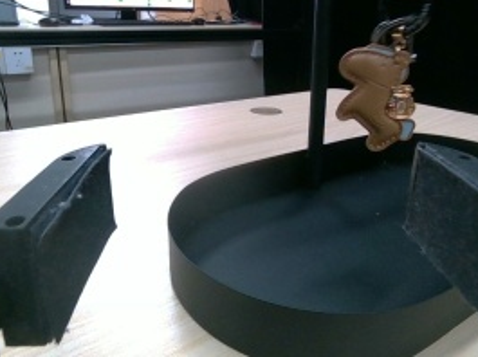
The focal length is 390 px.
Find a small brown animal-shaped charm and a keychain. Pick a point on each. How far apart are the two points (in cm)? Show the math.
Small brown animal-shaped charm: at (377, 103), depth ≈ 21.7 cm
Keychain: at (374, 65), depth ≈ 21.1 cm
Difference in the image plane ≈ 2.0 cm
Depth difference = 21.7 - 21.1 = 0.6 cm
Distance = √(difference in the image plane² + depth difference²) = √(2.0² + 0.6²) = 2.1 cm
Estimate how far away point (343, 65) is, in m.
0.220
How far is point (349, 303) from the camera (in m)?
0.188
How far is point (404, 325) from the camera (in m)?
0.148
